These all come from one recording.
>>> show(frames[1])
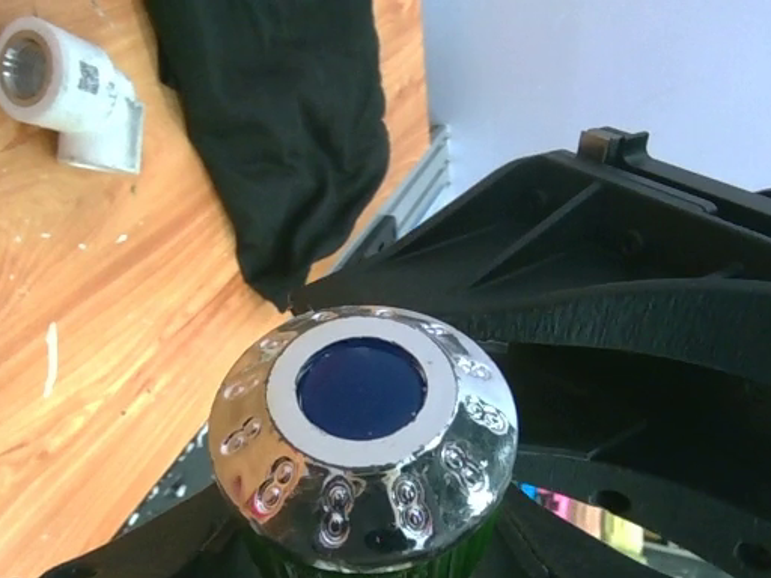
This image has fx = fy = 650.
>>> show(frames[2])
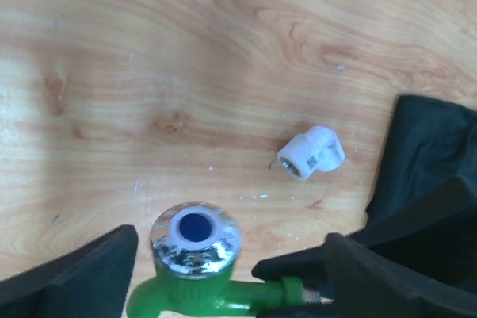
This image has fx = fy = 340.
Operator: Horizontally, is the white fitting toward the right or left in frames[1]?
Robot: left
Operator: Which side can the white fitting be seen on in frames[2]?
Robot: right
